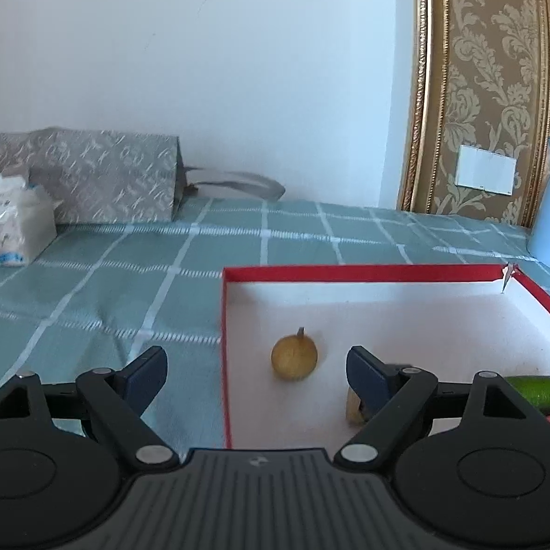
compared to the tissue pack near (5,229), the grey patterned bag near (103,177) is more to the right in this shot.
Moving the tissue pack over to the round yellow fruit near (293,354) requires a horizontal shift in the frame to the right.
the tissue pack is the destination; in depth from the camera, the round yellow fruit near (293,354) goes farther
